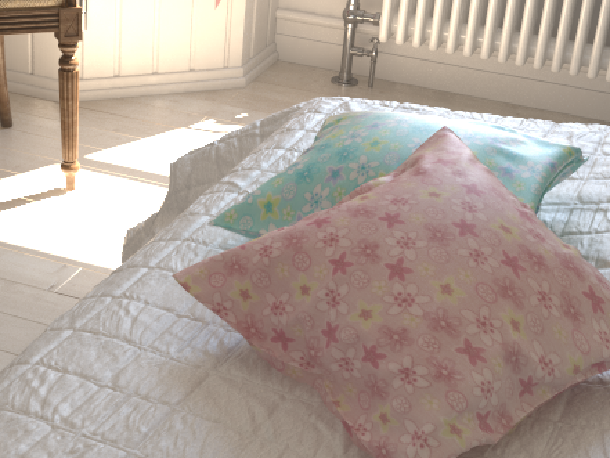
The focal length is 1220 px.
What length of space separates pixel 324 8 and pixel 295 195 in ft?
7.41

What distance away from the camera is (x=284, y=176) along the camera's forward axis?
144cm

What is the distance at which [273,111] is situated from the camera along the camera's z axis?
3.29 meters

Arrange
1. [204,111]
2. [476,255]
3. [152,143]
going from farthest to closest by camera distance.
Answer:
[204,111], [152,143], [476,255]

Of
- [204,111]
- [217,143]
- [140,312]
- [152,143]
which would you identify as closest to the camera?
[140,312]

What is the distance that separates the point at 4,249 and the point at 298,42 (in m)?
1.46

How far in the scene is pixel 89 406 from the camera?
1124mm

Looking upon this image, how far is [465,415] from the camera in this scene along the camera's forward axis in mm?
1083

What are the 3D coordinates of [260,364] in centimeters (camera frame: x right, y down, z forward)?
(-4, 14, 123)

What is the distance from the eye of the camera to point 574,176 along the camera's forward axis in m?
1.68

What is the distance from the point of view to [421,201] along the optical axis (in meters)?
1.22

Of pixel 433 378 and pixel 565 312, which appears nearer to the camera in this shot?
pixel 433 378

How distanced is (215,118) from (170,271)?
6.09 ft

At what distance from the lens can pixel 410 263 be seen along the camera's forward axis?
3.78 ft

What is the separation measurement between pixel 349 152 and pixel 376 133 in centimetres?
5

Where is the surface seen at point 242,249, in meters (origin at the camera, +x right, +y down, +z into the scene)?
(-0.06, 0.02, 1.24)

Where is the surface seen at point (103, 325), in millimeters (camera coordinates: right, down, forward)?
(-210, 101, 1262)

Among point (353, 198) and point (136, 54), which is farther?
point (136, 54)

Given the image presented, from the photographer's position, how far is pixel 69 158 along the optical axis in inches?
106

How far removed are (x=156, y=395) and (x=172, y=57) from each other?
2264 millimetres

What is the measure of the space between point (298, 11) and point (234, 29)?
308 mm

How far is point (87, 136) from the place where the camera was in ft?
9.92

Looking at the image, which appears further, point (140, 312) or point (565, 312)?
point (140, 312)
